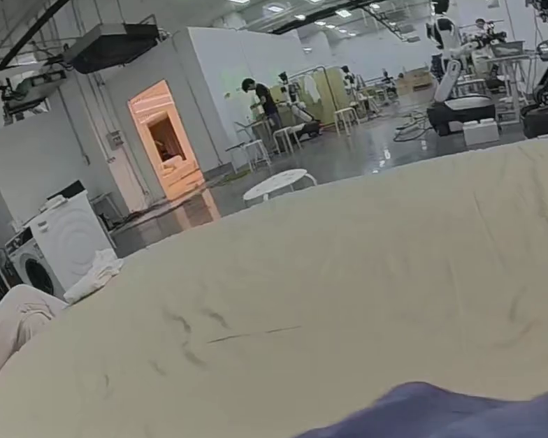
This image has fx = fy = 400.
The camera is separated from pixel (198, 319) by 64.6 cm.
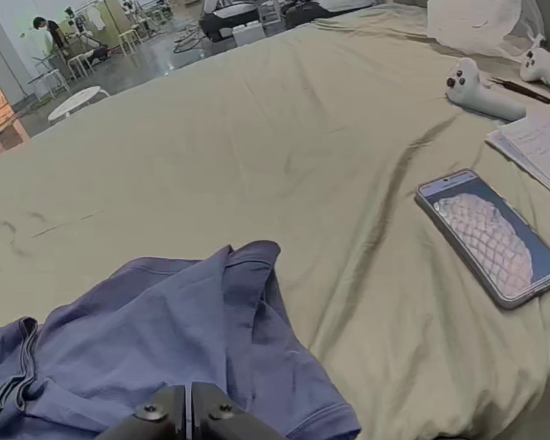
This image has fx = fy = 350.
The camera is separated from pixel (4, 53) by 492.8 cm.
